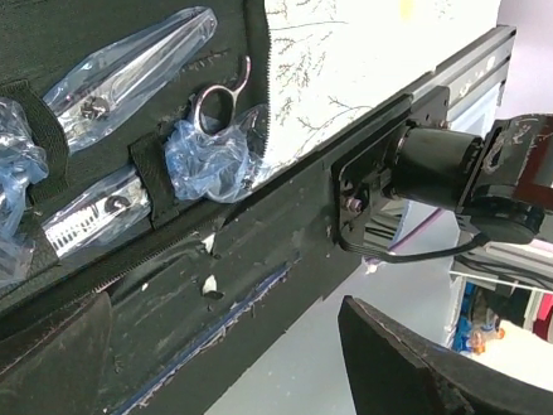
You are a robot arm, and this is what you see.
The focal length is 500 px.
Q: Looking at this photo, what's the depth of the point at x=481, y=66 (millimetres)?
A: 568 millimetres
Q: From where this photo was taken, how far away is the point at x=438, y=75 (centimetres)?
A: 47.7 centimetres
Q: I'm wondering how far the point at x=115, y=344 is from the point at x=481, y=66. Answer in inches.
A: 19.7 inches
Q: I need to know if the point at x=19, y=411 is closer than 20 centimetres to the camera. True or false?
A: true
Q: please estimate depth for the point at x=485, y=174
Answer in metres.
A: 0.366 metres
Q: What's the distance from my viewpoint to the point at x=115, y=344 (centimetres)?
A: 23.4 centimetres
